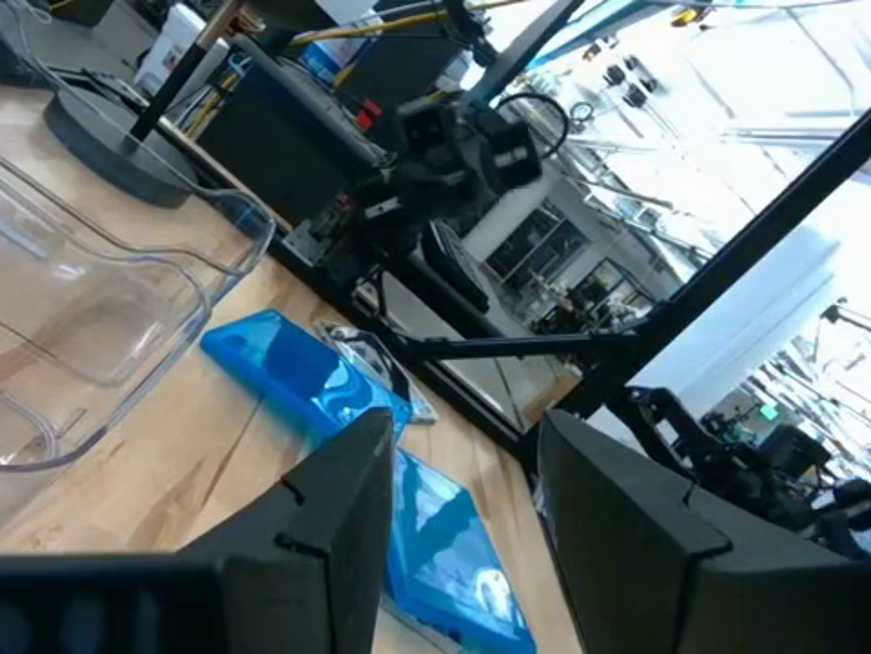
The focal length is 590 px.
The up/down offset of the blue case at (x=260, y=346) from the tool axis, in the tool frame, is 10.9 centimeters down.
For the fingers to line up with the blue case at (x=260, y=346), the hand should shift 13.2 centimeters left.
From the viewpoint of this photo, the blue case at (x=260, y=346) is 45.4 centimeters away.
